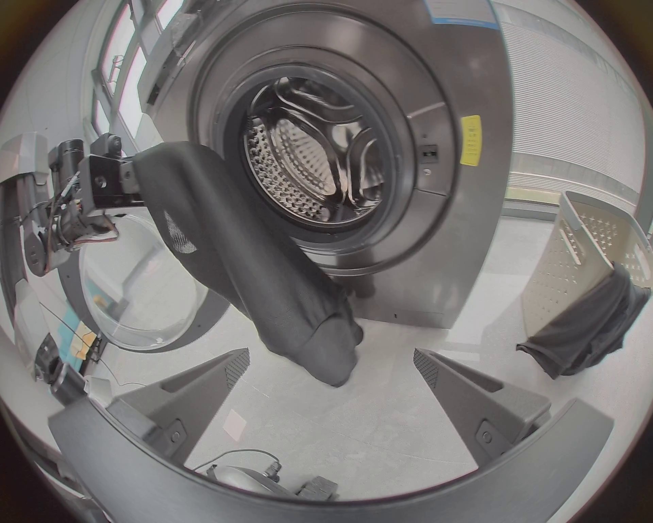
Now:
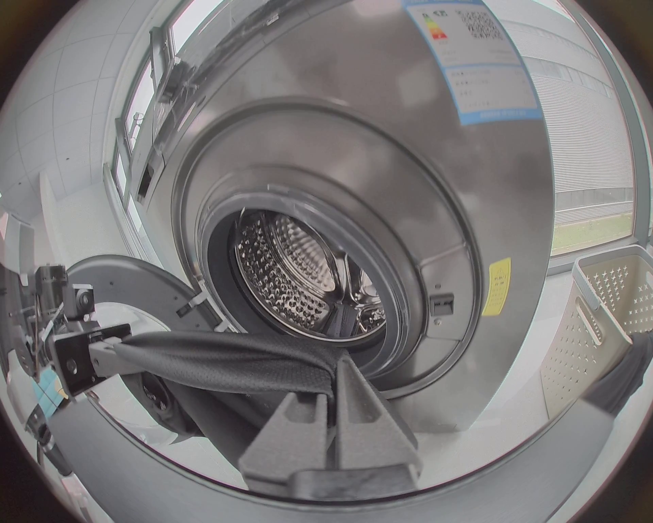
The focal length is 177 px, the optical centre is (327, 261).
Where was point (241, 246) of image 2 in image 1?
[249, 142]
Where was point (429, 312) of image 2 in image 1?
[419, 161]
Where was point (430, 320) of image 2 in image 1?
[421, 169]
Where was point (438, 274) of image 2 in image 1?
[424, 126]
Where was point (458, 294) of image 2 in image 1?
[441, 143]
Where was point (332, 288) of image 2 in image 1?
[332, 192]
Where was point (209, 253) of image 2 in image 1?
[225, 136]
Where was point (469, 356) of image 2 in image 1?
[455, 213]
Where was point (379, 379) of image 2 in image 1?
[377, 245]
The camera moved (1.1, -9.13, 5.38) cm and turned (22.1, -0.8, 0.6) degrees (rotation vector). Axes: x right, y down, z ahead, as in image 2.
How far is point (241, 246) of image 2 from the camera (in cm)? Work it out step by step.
Same point in image 1: (249, 142)
Lens distortion: too large to triangulate
Depth by eye ≈ 32.7 cm
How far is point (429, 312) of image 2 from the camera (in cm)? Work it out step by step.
Same point in image 1: (419, 161)
Lens distortion: too large to triangulate
Depth by eye ≈ 15.2 cm
